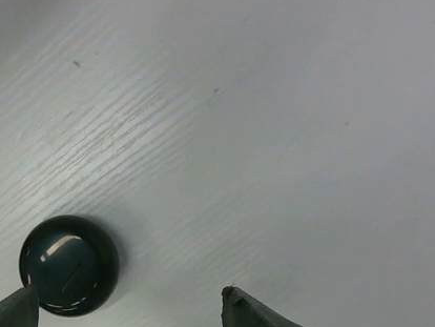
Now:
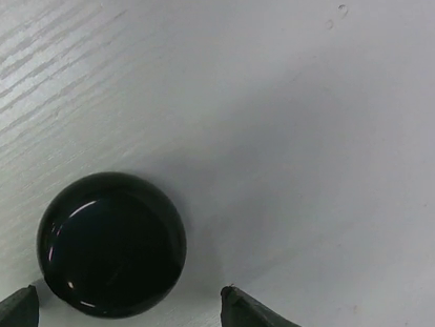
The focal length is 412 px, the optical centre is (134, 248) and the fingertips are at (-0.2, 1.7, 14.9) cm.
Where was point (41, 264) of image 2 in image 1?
[23, 276]
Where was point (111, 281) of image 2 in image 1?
[64, 287]
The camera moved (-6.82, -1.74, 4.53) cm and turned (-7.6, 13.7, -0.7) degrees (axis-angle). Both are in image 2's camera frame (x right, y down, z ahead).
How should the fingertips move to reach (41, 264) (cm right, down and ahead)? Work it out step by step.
Match in image 1: (23, 276)
Lens distortion: small
Corrected for the turn = (23, 276) rotated by (7.6, -13.7, 0.7) degrees = (-92, 219)
Shift in x = -92 - 41 = -133 px
Pixels from centre = -92 - 134 = -226 px
Depth = (focal length × move right - pixels from centre × move ahead) / shift = (412 × (-6.82) - (-226) × 4.53) / (-133) = (-2809.84 - (-1023.78)) / (-133) = -1786.06 / (-133) = 13.4 cm
Right of the camera = (x - centre x) × depth / focal length = (41 - 134) × 13.4 / 412 = -3.0 cm
Down from the camera = (y - centre y) × depth / focal length = (264 - 248) × 13.4 / 412 = 0.5 cm
Offset = (right, down, depth) - fingertips = (-3.0, 0.5, 13.4) - (-0.2, 1.7, 14.9) = (-2.8, -1.2, -1.5) cm
Between the fingers? no
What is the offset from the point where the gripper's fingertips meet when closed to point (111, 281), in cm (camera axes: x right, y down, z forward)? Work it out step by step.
Match in image 1: (64, 287)
Lens distortion: small
Corrected for the turn = (64, 287) rotated by (7.6, -13.7, 0.7) degrees = (-44, 231)
Shift in x = -44 - 111 = -155 px
Pixels from centre = -44 - 134 = -178 px
Depth = (focal length × move right - pixels from centre × move ahead) / shift = (412 × (-6.82) - (-178) × 4.53) / (-155) = (-2809.84 - (-806.34)) / (-155) = -2003.5 / (-155) = 12.9 cm
Right of the camera = (x - centre x) × depth / focal length = (111 - 134) × 12.9 / 412 = -0.7 cm
Down from the camera = (y - centre y) × depth / focal length = (281 - 248) × 12.9 / 412 = 1.0 cm
Offset = (right, down, depth) - fingertips = (-0.7, 1.0, 12.9) - (-0.2, 1.7, 14.9) = (-0.5, -0.7, -2.0) cm
Between the fingers? no
